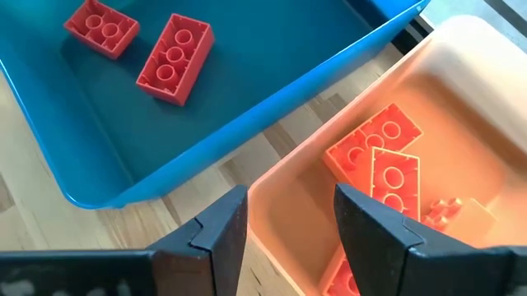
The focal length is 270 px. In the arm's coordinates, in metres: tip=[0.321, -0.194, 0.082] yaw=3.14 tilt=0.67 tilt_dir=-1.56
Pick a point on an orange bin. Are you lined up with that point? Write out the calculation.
Orange bin: at (454, 85)
Where the gripper would land if lowered straight down: (283, 212)
Gap right in the image ≈ 0.132 m
Gap up in the image ≈ 0.094 m
Image right, in the arm's axes = (cos(yaw), sin(yaw)) = (cos(3.14), sin(3.14)) = (-1.000, 0.002)
Image up, in the arm's axes = (-sin(yaw), cos(yaw)) = (-0.002, -1.000)
Move = gap right × image right + gap up × image up = 0.132 × (-1.000, 0.002) + 0.094 × (-0.002, -1.000) = (-0.132, -0.094) m
Goal = tip + move = (0.321, -0.194) + (-0.132, -0.094) = (0.189, -0.288) m
Distance to move = √((-0.132)² + (-0.094)²) = 0.162 m
Lined up (within 0.02 m)? 0.162 ≥ 0.02, so no
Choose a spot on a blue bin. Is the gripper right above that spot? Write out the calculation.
Blue bin: at (128, 144)
Where the gripper would land if lowered straight down: (283, 212)
Gap right in the image ≈ -0.120 m
Gap up in the image ≈ 0.052 m
Image right, in the arm's axes = (cos(yaw), sin(yaw)) = (cos(3.14), sin(3.14)) = (-1.000, 0.002)
Image up, in the arm's axes = (-sin(yaw), cos(yaw)) = (-0.002, -1.000)
Move = gap right × image right + gap up × image up = -0.120 × (-1.000, 0.002) + 0.052 × (-0.002, -1.000) = (0.120, -0.052) m
Goal = tip + move = (0.321, -0.194) + (0.120, -0.052) = (0.441, -0.246) m
Distance to move = √(0.120² + (-0.052)²) = 0.131 m
Lined up (within 0.02 m)? 0.131 ≥ 0.02, so no
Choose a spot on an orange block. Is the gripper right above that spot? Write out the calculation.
Orange block: at (389, 131)
Where the gripper would land if lowered straight down: (283, 212)
Gap right in the image ≈ 0.076 m
Gap up in the image ≈ 0.055 m
Image right, in the arm's axes = (cos(yaw), sin(yaw)) = (cos(3.14), sin(3.14)) = (-1.000, 0.002)
Image up, in the arm's axes = (-sin(yaw), cos(yaw)) = (-0.002, -1.000)
Move = gap right × image right + gap up × image up = 0.076 × (-1.000, 0.002) + 0.055 × (-0.002, -1.000) = (-0.076, -0.055) m
Goal = tip + move = (0.321, -0.194) + (-0.076, -0.055) = (0.245, -0.249) m
Distance to move = √((-0.076)² + (-0.055)²) = 0.094 m
Lined up (within 0.02 m)? 0.094 ≥ 0.02, so no
